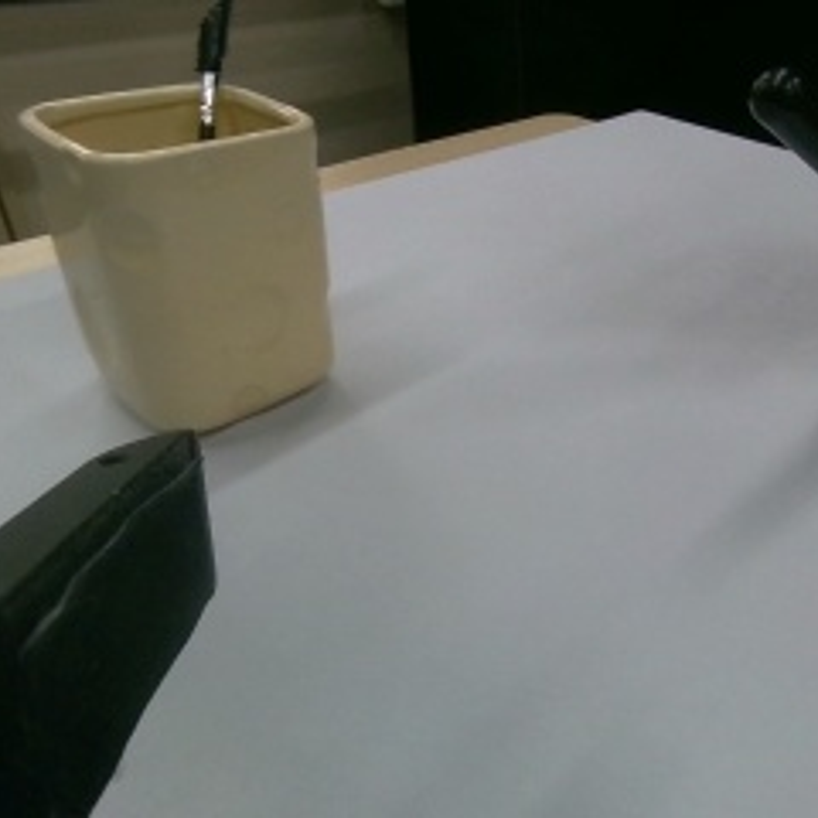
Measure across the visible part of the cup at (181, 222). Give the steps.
Physical size ~ 13.3 cm
Opposite edges: (163, 89), (211, 427)
Size in pixels = sqrt((211 - 163)**2 + (427 - 89)**2) = 341 px
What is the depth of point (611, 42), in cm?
129.9
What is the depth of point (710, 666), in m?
0.210
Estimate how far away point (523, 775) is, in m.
0.183
